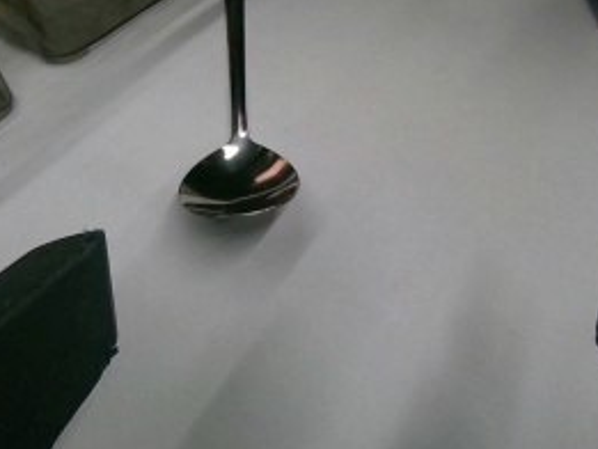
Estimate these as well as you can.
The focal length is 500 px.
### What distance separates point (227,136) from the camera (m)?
0.182 m.

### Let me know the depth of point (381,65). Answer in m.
Roughly 0.211 m from the viewpoint.

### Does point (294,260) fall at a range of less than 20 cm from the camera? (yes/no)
Yes

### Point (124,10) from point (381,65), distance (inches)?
About 4.5 in.

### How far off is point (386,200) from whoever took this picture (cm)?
The depth is 16.6 cm.

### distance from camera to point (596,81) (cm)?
20.9 cm from the camera.

